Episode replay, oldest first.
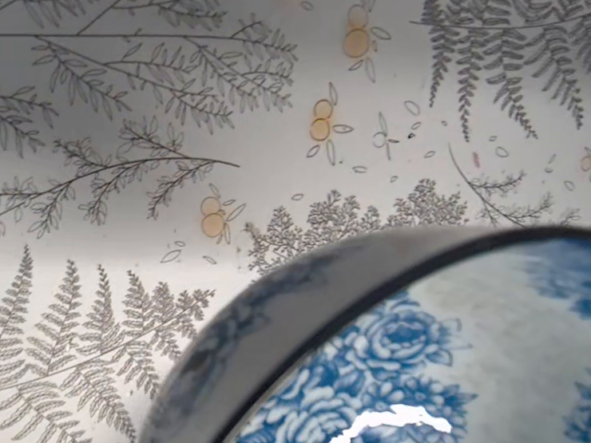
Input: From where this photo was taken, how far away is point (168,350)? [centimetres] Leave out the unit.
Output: 22.7
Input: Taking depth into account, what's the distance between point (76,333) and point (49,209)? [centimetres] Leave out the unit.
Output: 4.9
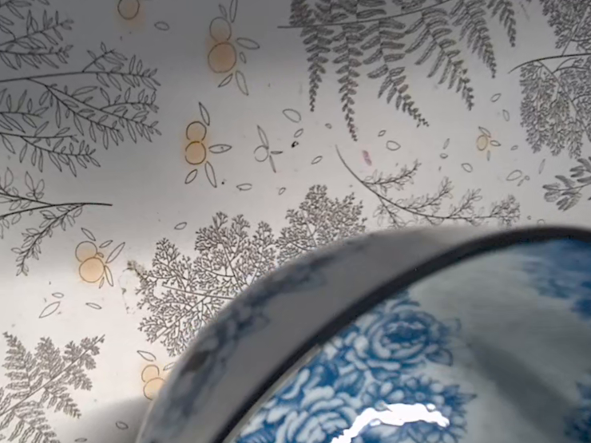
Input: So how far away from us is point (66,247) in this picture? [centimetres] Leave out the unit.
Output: 19.2
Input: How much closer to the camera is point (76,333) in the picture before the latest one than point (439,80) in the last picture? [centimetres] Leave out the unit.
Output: 9.2
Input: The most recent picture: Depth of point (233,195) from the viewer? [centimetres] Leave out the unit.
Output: 23.5
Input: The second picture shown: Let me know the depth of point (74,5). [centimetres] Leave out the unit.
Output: 18.0
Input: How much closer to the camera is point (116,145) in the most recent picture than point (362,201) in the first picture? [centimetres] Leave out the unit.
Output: 7.1
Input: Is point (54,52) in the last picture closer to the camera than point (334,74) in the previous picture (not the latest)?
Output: yep
